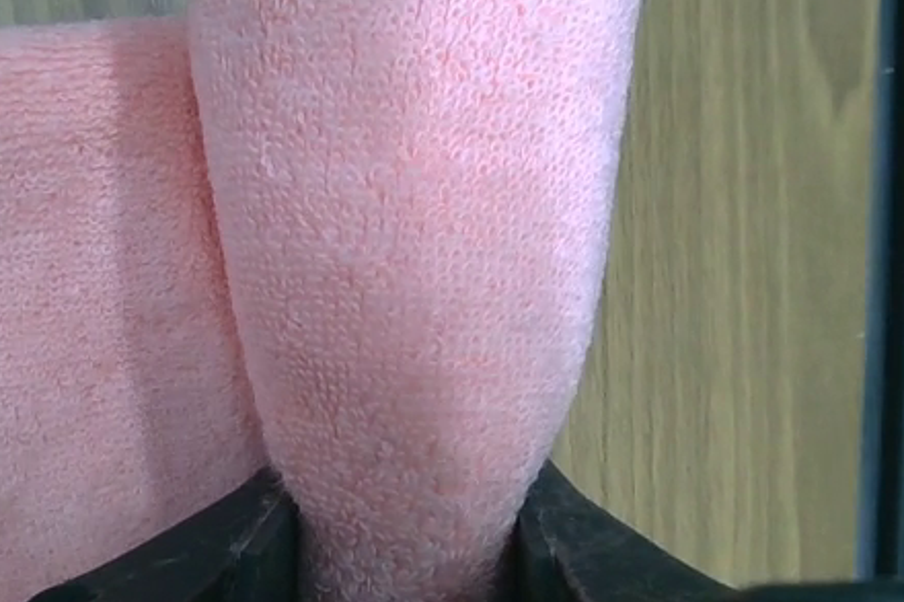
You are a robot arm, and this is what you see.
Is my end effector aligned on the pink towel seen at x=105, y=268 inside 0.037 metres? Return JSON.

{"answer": false}

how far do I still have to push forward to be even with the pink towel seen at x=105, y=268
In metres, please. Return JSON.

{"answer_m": 0.007}

